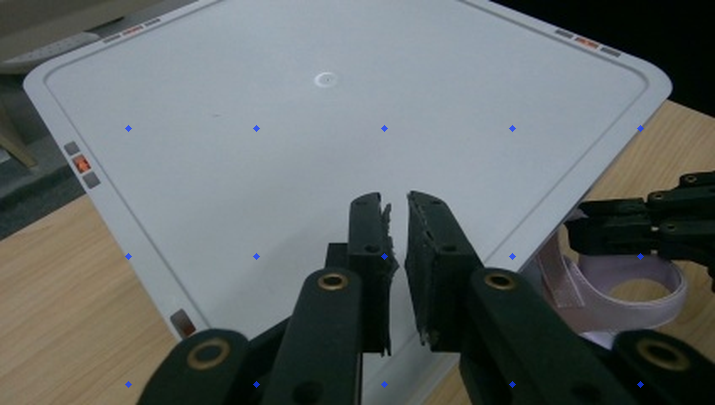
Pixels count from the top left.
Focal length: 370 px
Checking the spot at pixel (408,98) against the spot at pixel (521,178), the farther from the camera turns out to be the spot at pixel (408,98).
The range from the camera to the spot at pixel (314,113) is 177 millimeters.
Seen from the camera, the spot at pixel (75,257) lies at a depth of 330 millimeters.
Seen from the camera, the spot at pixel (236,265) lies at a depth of 129 millimeters.
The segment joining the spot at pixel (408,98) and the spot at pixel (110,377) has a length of 287 millimeters.
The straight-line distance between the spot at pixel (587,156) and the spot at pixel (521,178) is 31 millimeters.
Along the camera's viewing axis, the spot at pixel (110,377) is 267 millimeters out.
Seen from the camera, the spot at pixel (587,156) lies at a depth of 152 millimeters.
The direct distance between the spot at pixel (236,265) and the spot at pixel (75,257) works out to 295 millimeters.
